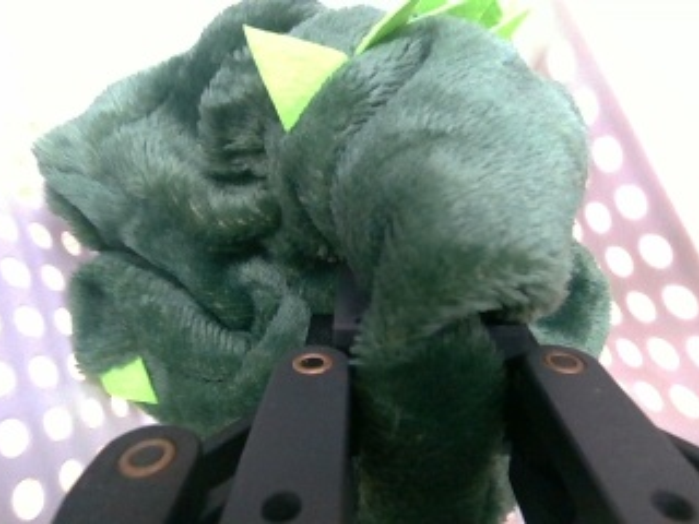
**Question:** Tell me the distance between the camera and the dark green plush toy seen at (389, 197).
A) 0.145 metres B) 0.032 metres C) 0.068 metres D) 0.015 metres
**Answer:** C)

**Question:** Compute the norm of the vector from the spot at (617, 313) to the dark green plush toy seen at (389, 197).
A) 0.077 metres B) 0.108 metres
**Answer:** B)

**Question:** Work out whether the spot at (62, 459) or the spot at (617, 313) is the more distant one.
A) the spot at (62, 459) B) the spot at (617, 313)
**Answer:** B)

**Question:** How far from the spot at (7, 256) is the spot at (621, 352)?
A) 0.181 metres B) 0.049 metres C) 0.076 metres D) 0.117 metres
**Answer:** A)

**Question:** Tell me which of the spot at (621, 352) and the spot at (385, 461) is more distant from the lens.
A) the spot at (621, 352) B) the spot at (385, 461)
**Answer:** A)

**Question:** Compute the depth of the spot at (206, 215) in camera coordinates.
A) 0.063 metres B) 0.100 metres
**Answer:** B)

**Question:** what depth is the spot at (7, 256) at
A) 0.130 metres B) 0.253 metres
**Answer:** A)

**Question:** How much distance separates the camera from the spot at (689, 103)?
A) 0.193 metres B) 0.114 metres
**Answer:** A)

